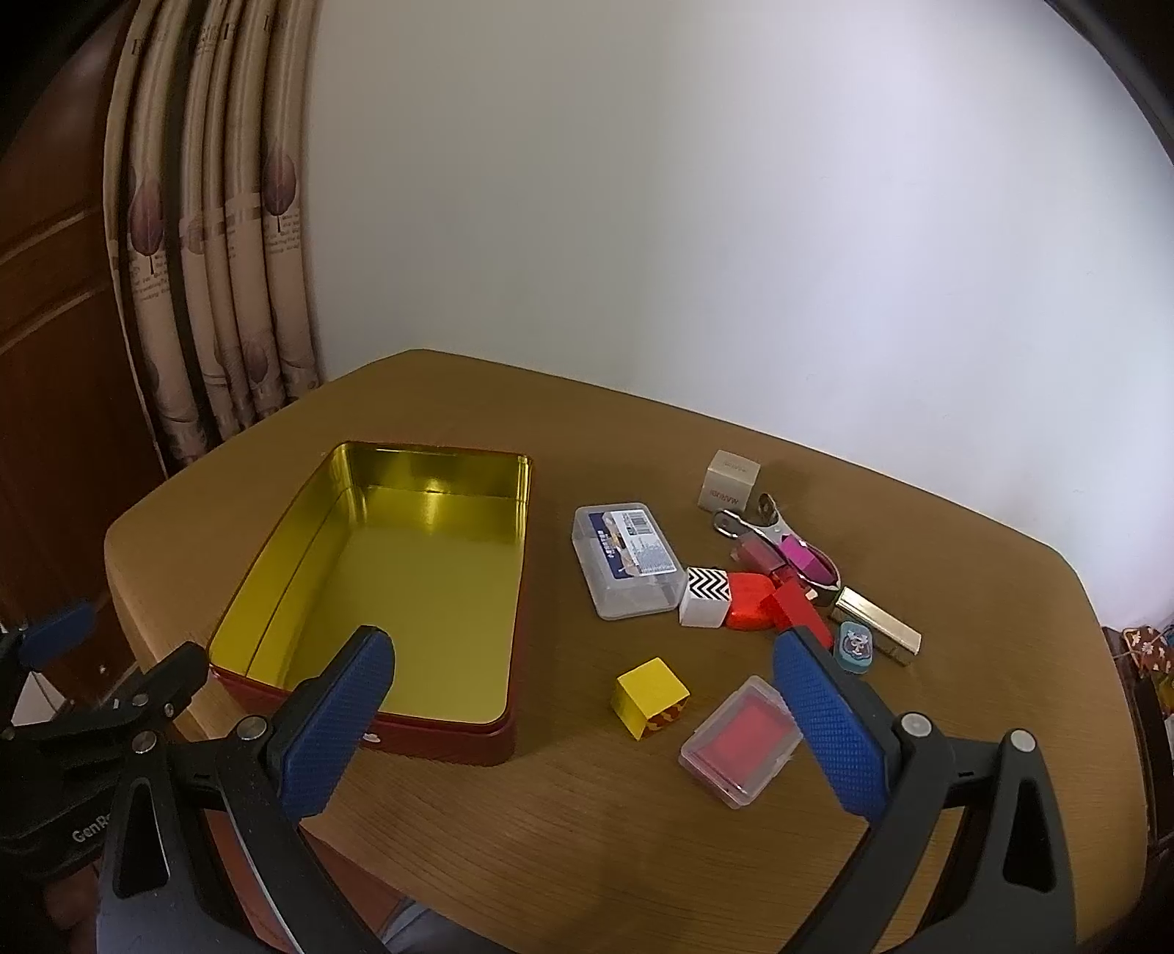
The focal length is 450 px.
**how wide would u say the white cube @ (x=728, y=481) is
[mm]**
46

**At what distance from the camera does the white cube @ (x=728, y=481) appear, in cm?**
37.3

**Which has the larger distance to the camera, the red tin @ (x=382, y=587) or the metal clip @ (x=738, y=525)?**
metal clip

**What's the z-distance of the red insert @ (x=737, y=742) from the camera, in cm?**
20.3

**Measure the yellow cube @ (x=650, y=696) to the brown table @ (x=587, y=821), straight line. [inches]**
2.9

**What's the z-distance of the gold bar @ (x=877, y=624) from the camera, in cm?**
27.8

